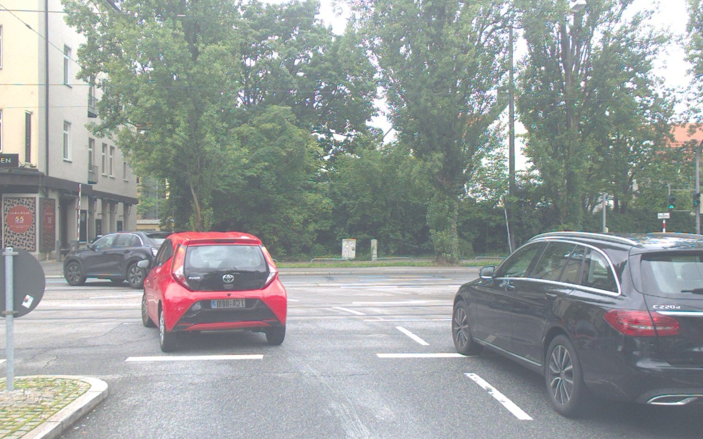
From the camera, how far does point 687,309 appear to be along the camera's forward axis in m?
4.71

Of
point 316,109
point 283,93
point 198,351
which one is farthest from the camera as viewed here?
point 316,109

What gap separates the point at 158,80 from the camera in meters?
28.9

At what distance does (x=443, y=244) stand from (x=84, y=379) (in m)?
25.9

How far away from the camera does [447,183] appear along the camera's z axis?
31727 millimetres

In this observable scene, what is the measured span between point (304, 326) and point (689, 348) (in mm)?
6974

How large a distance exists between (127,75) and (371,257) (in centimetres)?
1529

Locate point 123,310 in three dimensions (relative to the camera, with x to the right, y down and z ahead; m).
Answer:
(-4.37, 1.67, 13.22)

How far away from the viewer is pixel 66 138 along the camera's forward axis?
138 ft

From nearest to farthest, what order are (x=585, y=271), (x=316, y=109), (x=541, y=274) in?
1. (x=585, y=271)
2. (x=541, y=274)
3. (x=316, y=109)

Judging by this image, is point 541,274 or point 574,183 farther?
point 574,183

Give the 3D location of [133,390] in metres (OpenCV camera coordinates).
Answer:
(-2.10, 1.58, 6.66)

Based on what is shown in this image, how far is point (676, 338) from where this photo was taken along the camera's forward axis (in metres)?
4.67

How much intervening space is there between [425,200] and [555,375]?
32.0 m

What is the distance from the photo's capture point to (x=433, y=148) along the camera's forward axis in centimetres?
3223

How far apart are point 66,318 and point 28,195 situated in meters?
28.2

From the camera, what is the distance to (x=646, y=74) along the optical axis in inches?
1391

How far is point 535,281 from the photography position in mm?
7152

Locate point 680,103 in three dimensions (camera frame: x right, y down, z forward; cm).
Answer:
(1861, -627, 3988)

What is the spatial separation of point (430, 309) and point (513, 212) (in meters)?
27.2

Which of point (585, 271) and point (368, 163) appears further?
point (368, 163)

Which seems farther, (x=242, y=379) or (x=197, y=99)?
(x=197, y=99)

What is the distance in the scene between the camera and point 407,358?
8.23 meters
